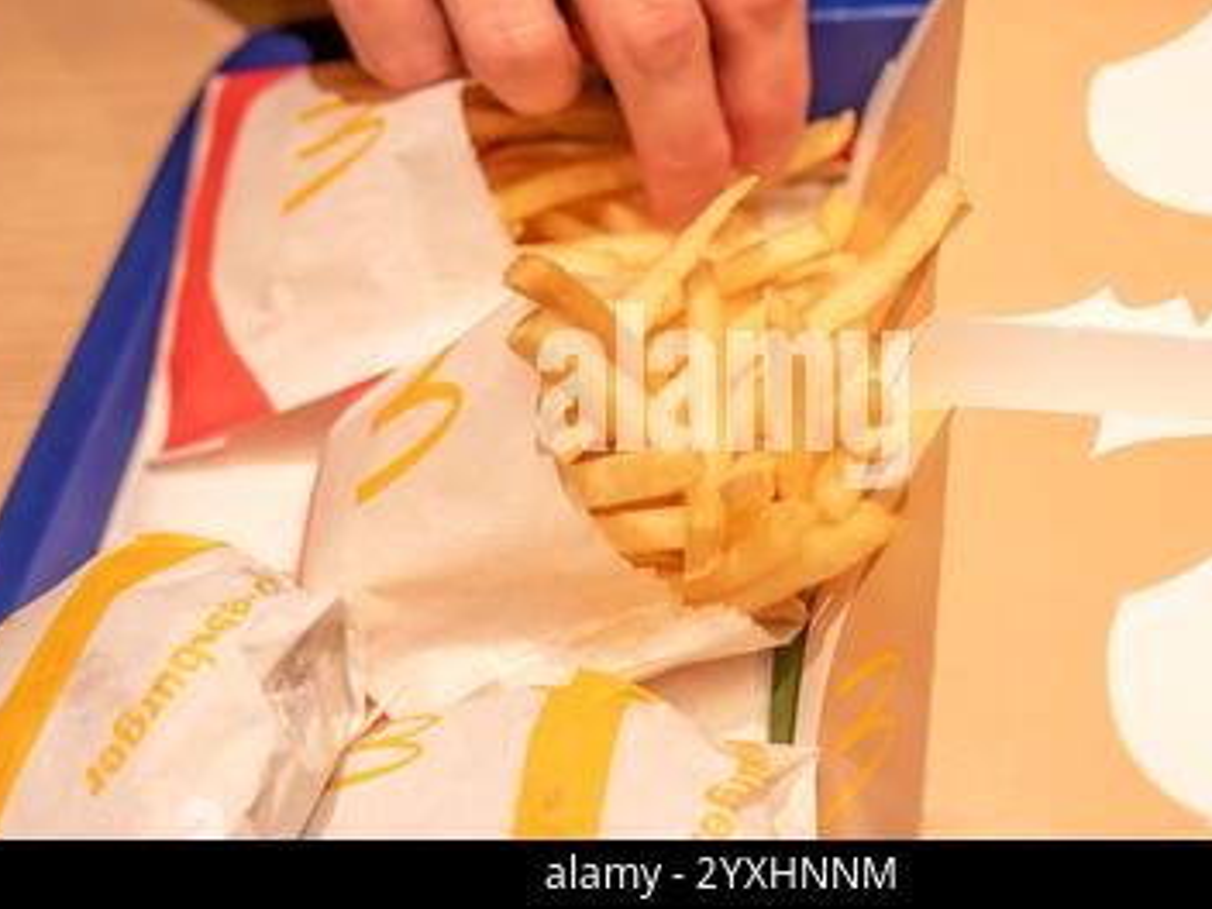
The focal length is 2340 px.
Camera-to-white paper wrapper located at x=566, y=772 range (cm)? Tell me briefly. I'd estimate 49.2 centimetres.
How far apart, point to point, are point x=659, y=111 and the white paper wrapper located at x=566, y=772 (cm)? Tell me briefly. About 18.0 centimetres apart.
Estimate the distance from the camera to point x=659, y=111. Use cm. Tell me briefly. It's 58.6 centimetres away.
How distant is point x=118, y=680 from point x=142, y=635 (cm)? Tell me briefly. About 1.1 centimetres, straight-line.
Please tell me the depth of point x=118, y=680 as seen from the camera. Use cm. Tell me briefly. Its depth is about 49.3 centimetres.
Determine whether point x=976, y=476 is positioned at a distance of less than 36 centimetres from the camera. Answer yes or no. no
